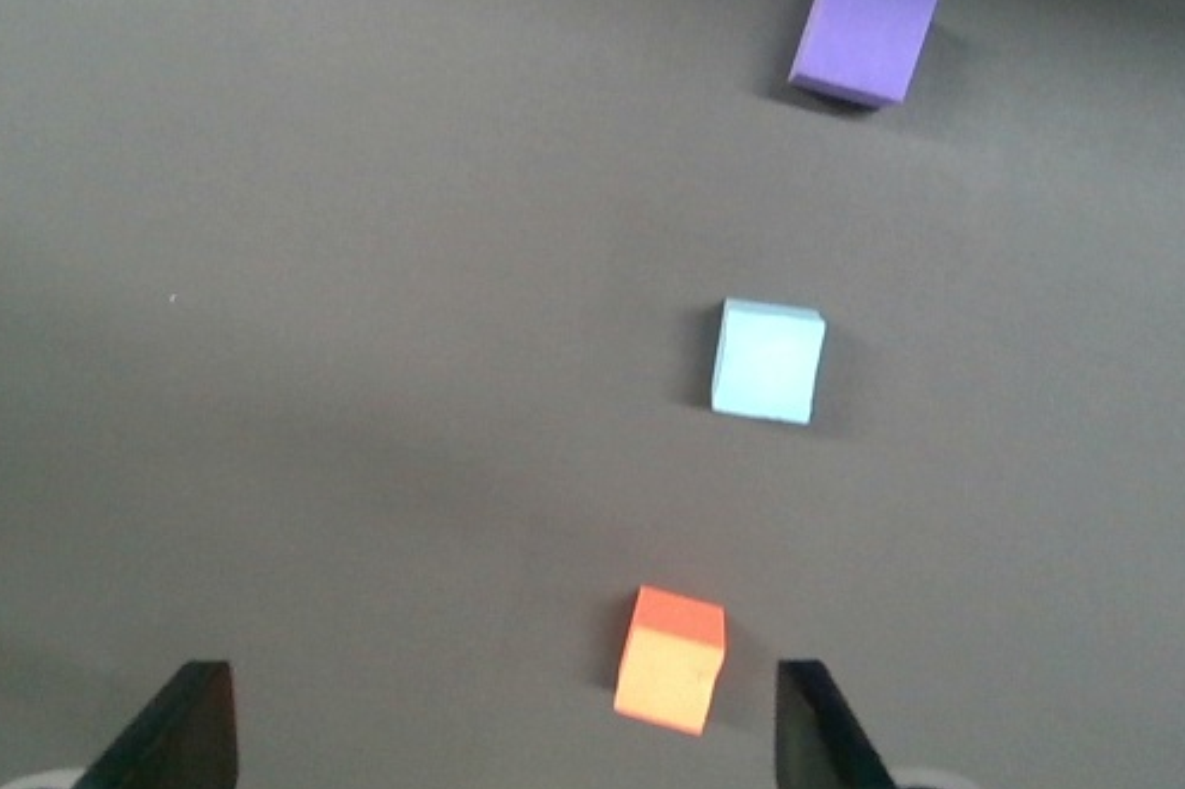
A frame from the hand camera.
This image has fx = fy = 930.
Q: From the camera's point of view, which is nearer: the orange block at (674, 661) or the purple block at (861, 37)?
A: the purple block
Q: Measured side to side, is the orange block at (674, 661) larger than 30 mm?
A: yes
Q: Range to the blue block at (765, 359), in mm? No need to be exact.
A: 567 mm
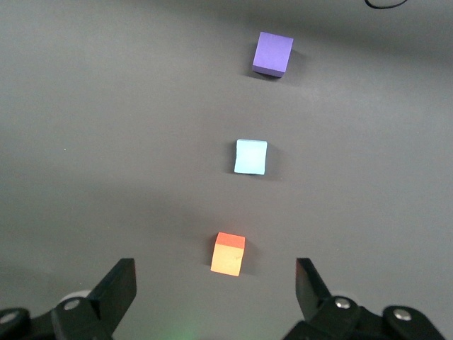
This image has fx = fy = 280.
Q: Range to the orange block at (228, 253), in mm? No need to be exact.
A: 564 mm
